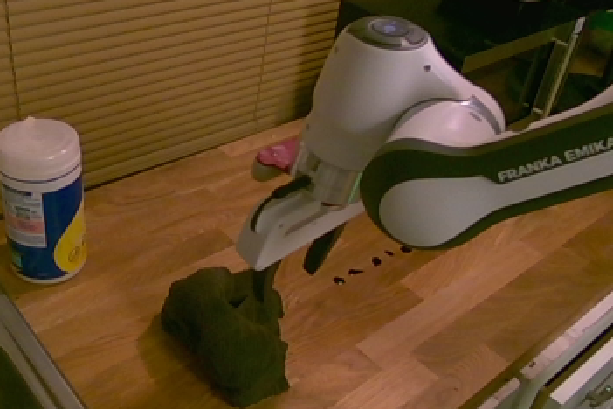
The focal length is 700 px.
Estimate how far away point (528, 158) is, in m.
0.505
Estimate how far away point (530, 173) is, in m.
0.510
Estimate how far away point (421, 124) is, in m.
0.584
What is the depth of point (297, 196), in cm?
69.2
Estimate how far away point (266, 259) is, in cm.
70.4
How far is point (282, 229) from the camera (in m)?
0.683
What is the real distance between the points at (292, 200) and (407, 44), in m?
0.187
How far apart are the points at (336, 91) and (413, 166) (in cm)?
11.4
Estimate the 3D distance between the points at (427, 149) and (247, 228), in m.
0.213
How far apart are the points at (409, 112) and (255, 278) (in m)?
0.272
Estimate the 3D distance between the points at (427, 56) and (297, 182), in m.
0.171
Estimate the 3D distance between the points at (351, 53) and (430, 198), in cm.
14.7
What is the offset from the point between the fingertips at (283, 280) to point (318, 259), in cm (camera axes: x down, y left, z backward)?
-2.5, -4.2, -0.2
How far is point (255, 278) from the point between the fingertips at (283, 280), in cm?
6.2
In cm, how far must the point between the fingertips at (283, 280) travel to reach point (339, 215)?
12.1
